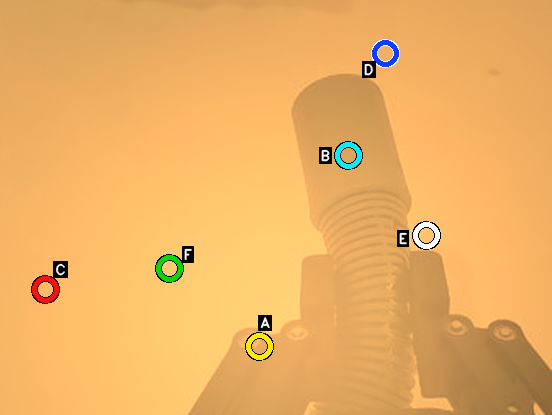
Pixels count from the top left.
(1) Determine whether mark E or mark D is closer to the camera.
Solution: mark E
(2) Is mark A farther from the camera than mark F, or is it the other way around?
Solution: mark F
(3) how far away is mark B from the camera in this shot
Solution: 18 centimetres
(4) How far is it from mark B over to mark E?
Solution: 9 centimetres
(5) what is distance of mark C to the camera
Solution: 25 centimetres
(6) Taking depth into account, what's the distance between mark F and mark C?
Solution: 5 centimetres
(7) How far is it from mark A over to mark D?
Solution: 20 centimetres
